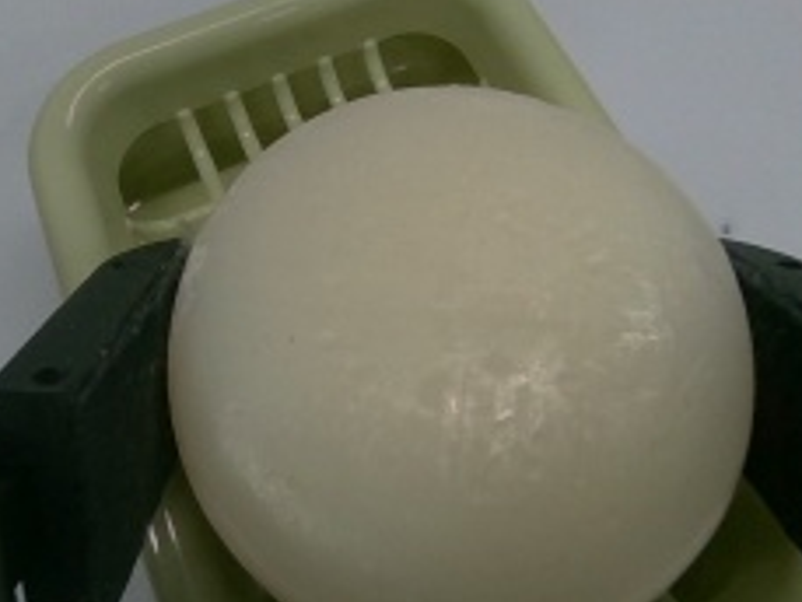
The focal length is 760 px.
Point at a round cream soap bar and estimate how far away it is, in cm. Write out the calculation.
Location: (460, 351)
Opposite edges: (169, 374), (751, 374)
Apparent size = 751 - 169 = 582 px
Real size ~ 6.0 cm
Depth = focal length * real size / apparent size = 760 * 6.0 / 582 = 7.8 cm
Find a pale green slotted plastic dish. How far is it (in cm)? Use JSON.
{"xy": [408, 19], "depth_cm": 13.3}
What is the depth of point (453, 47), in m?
0.137
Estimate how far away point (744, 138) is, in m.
0.152
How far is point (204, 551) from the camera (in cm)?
8.1
